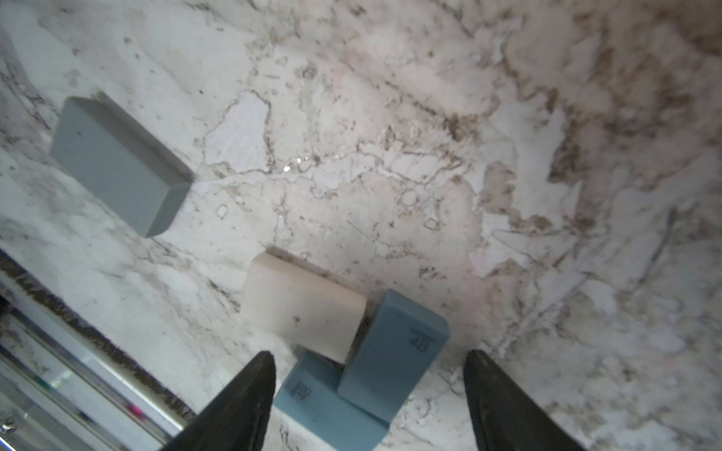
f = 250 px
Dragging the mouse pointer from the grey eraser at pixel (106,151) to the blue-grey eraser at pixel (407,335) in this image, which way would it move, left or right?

Right.

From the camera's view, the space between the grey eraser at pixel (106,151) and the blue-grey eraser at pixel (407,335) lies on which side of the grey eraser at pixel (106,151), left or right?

Right.

